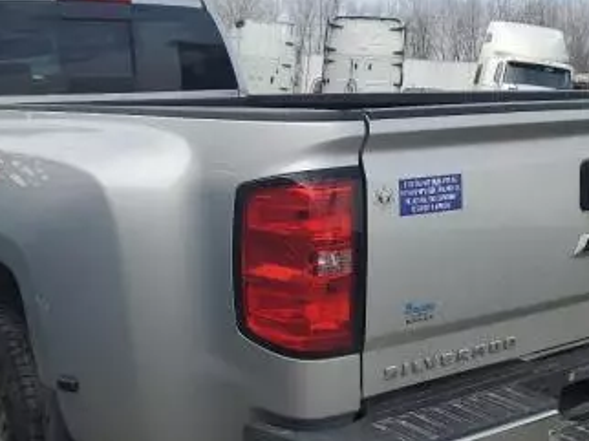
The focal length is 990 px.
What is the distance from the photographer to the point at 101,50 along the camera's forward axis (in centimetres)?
482

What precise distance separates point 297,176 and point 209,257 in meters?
0.30

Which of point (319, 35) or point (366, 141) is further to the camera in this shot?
point (319, 35)

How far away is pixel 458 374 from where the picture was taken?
2528 millimetres

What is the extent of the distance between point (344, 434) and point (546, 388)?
2.37ft

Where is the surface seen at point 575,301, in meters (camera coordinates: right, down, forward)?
(0.77, 0.22, 2.80)

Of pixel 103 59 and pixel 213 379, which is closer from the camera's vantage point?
pixel 213 379

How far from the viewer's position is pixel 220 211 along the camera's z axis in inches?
89.7

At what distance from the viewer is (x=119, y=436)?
8.16ft

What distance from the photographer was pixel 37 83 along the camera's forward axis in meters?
4.56

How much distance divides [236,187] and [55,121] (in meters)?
1.03

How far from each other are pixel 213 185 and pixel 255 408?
53 cm

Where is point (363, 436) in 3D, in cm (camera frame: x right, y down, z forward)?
(15, 48, 223)

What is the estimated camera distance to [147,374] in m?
2.40

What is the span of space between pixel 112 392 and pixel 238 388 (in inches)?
14.6

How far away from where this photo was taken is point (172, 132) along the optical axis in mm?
2478

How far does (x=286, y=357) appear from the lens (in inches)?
87.3

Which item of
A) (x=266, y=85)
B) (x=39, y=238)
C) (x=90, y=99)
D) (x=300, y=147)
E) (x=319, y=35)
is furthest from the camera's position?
(x=319, y=35)

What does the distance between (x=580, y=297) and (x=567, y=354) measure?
16 cm

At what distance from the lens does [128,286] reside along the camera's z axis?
2.39 meters

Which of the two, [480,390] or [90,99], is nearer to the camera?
[480,390]

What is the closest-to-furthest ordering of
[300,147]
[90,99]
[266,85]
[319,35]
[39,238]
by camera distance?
[300,147]
[39,238]
[90,99]
[266,85]
[319,35]

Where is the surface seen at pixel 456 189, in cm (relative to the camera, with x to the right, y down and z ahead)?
(39, -7, 241)
